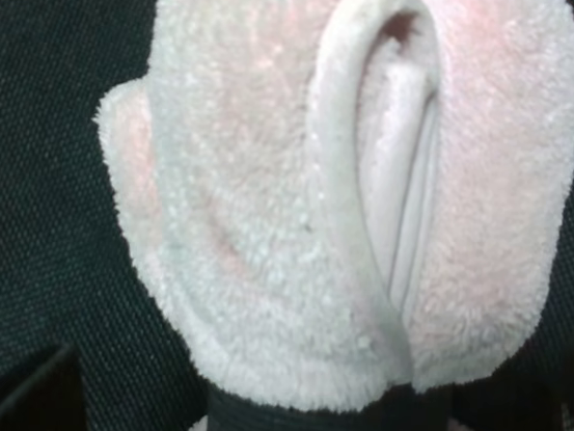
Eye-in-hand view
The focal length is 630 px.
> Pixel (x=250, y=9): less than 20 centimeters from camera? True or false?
True.
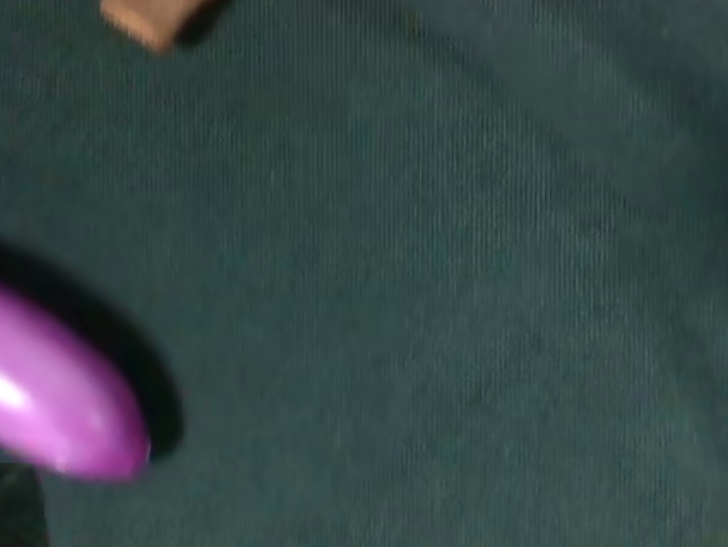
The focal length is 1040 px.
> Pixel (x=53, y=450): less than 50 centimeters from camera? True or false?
True.
